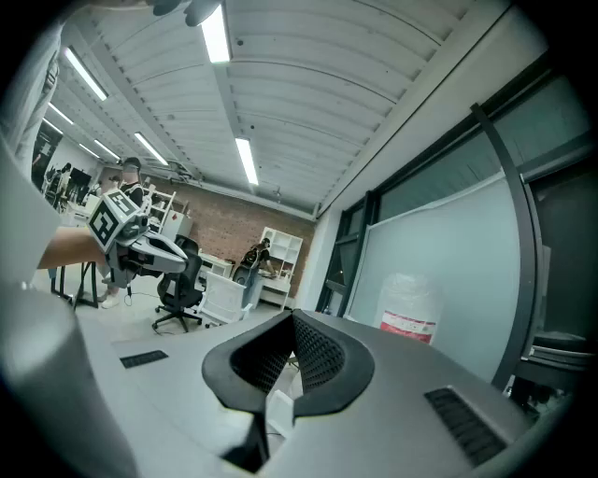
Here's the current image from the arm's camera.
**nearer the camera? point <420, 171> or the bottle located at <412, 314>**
the bottle located at <412, 314>

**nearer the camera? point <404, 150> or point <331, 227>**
point <404, 150>

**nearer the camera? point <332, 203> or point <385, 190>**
point <385, 190>

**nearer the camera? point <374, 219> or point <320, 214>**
point <374, 219>

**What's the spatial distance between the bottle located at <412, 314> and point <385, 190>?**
1.81 m

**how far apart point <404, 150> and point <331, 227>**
1.81 m

